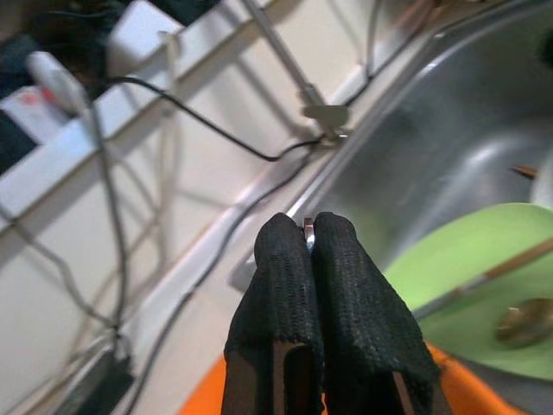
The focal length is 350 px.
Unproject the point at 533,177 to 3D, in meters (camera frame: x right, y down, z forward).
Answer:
(0.353, -0.048, 0.480)

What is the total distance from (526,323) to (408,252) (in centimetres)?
16.4

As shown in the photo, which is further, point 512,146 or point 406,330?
point 512,146

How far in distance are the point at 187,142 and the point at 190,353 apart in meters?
0.264

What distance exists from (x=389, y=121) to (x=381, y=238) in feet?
0.546

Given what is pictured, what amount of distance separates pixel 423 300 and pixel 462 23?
1.416 ft

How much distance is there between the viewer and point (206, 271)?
1.534ft

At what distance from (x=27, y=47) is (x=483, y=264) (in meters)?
0.587

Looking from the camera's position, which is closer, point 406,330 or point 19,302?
point 406,330

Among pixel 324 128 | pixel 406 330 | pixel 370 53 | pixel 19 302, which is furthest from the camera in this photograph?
pixel 370 53

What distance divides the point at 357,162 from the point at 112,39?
0.325 meters

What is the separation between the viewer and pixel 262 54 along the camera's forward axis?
0.514 m

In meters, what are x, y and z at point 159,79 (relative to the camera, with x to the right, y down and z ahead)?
(-0.141, -0.157, 0.409)

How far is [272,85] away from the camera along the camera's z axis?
0.527m

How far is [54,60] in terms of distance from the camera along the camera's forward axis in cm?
38.0

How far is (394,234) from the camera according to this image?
48.6 centimetres

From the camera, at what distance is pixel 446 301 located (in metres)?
0.400

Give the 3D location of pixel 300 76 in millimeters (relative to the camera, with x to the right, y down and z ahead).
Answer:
(29, -184, 474)

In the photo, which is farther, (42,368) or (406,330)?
(42,368)

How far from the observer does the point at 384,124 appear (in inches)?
19.32

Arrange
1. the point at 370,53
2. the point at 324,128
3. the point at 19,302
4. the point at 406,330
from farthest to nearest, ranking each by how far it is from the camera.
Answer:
the point at 370,53 → the point at 324,128 → the point at 19,302 → the point at 406,330

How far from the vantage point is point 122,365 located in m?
0.395

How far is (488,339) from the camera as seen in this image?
347mm
